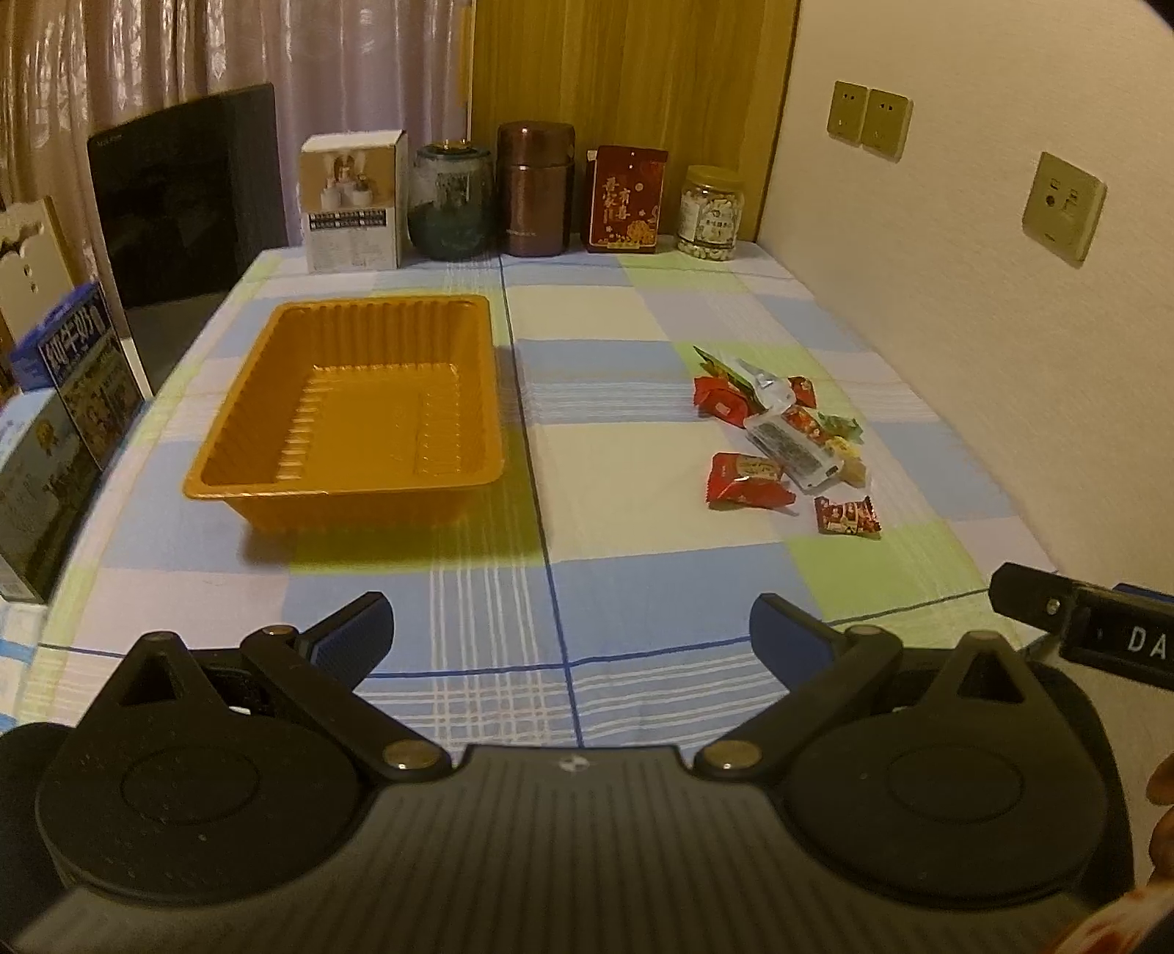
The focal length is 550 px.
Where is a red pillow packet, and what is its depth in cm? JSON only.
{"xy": [739, 478], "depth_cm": 39.8}
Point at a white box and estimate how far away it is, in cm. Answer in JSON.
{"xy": [352, 177], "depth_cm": 60.1}
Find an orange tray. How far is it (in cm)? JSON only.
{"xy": [360, 412], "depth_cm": 46.3}
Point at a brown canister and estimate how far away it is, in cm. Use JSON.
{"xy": [536, 153], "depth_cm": 66.5}
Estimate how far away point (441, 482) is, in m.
0.317
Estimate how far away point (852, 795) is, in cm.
4.8
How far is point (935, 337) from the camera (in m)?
0.529
